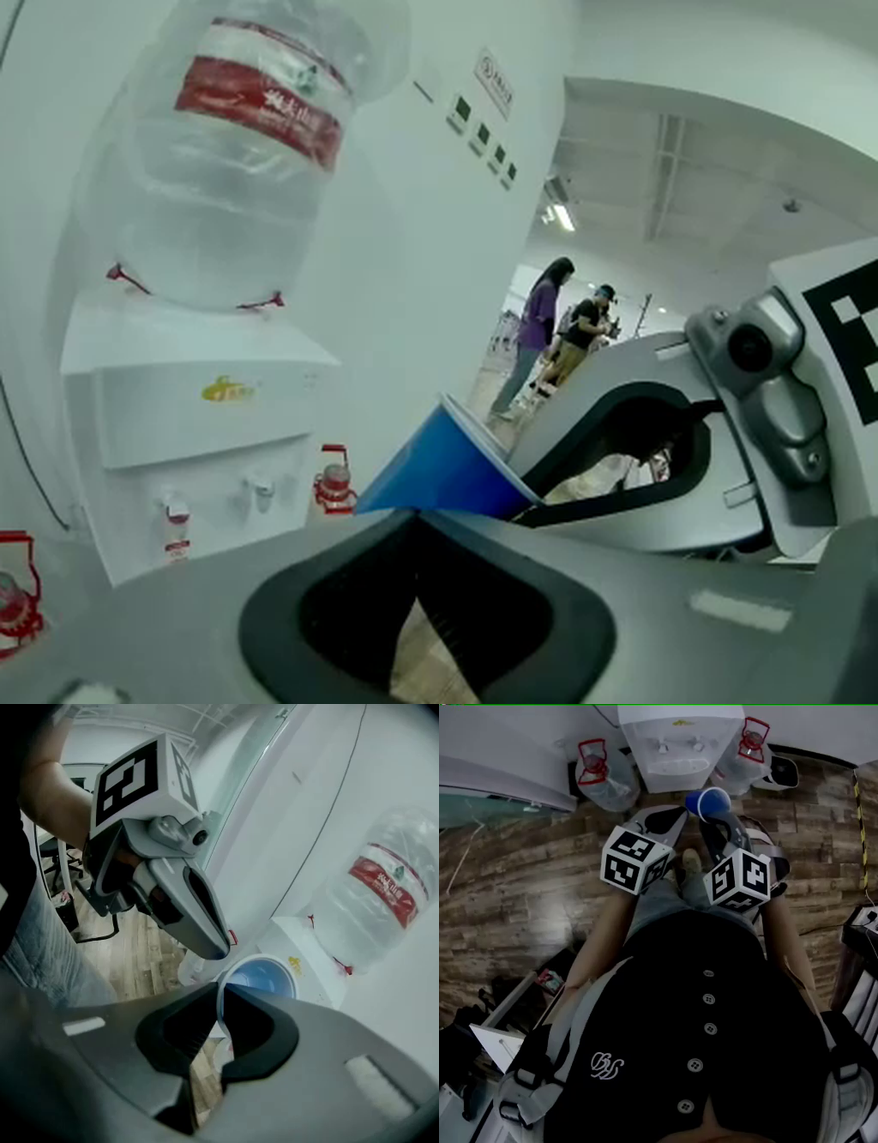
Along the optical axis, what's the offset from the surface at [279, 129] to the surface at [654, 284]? I'd say 486.2 cm.
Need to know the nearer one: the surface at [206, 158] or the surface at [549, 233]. Looks like the surface at [206, 158].
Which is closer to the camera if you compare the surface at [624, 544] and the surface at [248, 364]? The surface at [624, 544] is nearer.
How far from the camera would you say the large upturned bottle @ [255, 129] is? Looks like 21.0 cm.
